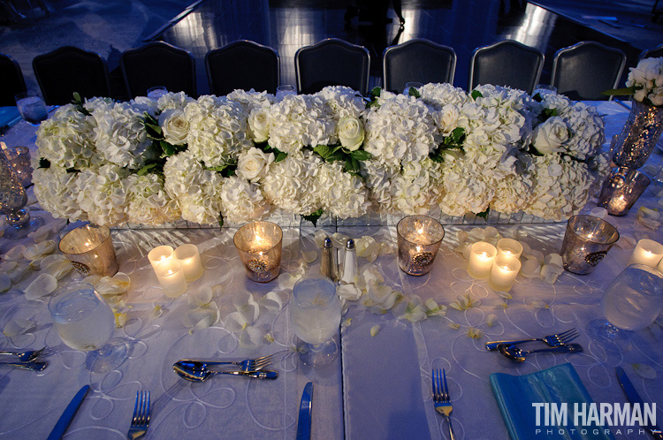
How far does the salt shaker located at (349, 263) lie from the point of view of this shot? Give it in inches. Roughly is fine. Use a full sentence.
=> The camera is separated from the salt shaker located at (349, 263) by 39 inches.
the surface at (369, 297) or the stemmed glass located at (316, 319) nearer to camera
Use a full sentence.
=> Between the stemmed glass located at (316, 319) and the surface at (369, 297), the nearer to the camera turns out to be the stemmed glass located at (316, 319).
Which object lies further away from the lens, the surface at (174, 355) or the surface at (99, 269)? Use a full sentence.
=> Comparing the surface at (174, 355) with the surface at (99, 269), the object at greater depth is the surface at (99, 269).
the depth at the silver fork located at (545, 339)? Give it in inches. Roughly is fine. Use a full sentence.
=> The distance between the camera and the silver fork located at (545, 339) comes out to 35 inches.
